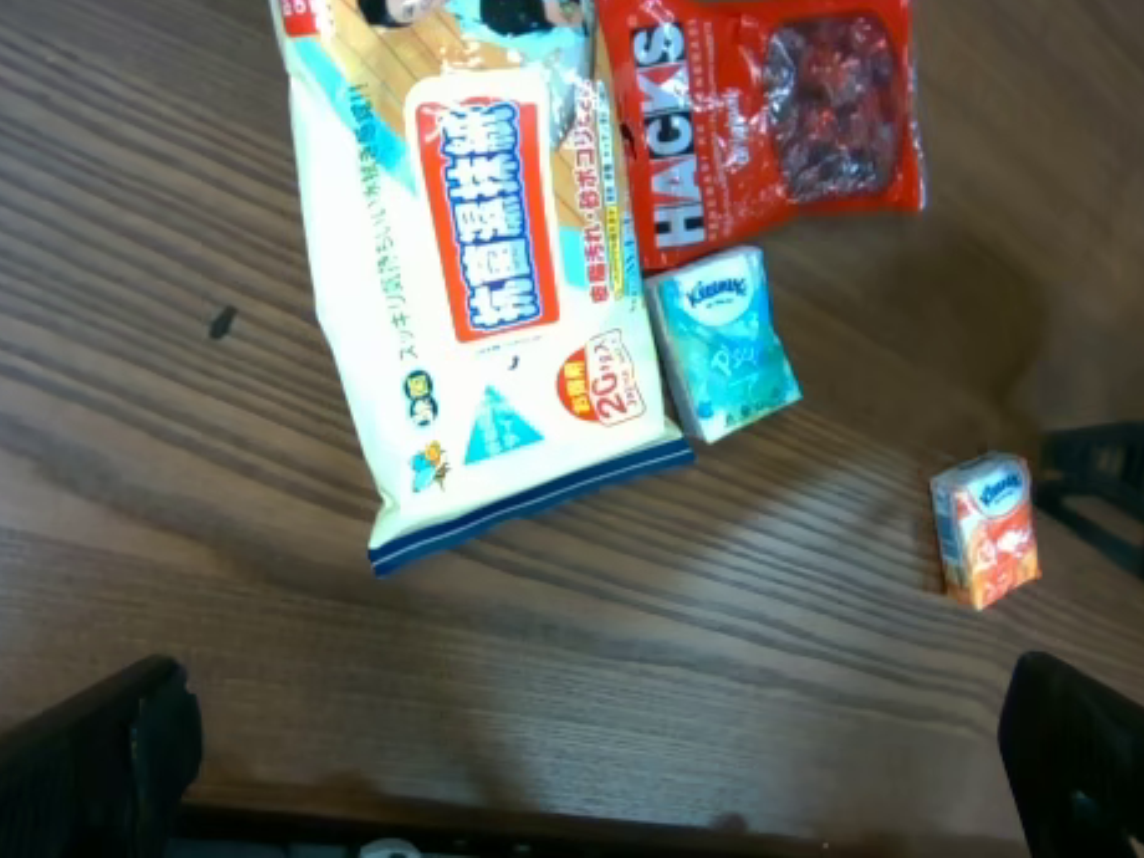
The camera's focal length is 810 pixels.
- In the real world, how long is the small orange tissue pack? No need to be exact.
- The longest measurement of the small orange tissue pack is around 80 mm.
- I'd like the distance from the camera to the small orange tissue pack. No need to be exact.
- The small orange tissue pack lies at roughly 429 mm from the camera.
